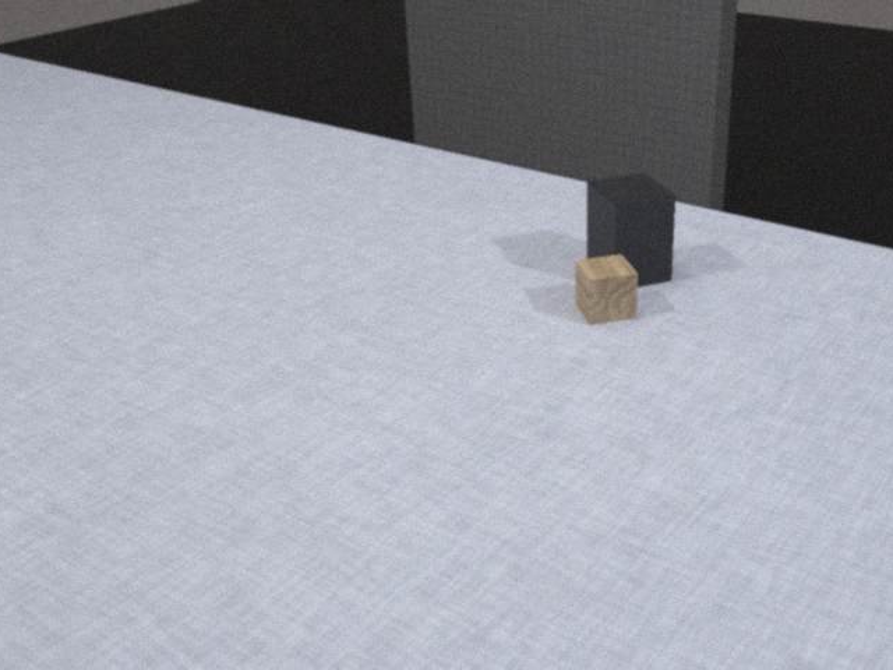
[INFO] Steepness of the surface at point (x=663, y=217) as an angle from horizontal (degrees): 90°
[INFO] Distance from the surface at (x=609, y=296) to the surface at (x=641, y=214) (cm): 5.8 centimeters
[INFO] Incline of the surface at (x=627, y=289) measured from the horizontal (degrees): 90°
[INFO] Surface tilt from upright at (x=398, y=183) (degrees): 90°
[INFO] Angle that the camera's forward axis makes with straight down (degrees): 62°
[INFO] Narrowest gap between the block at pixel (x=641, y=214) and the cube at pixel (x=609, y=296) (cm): 0.8 centimeters
